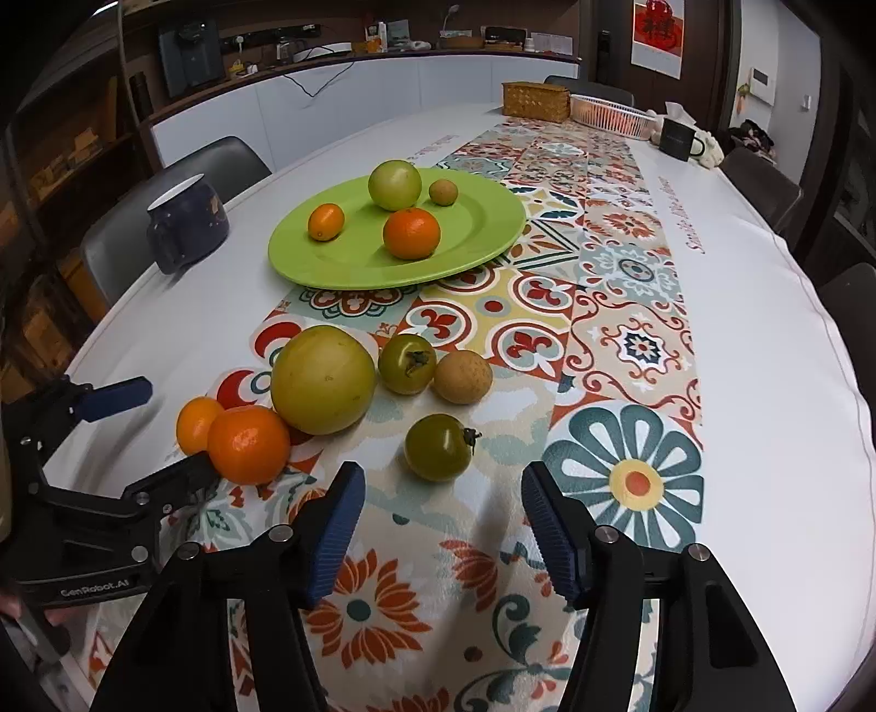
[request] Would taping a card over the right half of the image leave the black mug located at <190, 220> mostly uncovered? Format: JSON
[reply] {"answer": "yes"}
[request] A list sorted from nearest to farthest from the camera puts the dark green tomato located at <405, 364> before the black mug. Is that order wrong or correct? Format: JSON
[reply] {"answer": "correct"}
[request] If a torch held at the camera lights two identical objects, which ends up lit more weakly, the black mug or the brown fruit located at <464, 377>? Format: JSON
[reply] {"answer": "the black mug"}
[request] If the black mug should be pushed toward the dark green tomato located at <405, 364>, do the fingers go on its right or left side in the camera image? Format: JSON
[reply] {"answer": "left"}
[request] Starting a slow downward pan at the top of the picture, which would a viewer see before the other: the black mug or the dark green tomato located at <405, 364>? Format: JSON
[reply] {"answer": "the black mug"}
